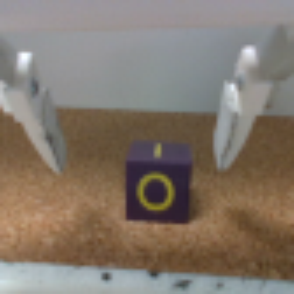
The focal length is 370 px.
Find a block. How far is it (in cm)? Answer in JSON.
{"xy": [155, 187], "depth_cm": 19.6}
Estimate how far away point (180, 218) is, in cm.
20.1
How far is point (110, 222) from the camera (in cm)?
20.3
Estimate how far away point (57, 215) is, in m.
0.209
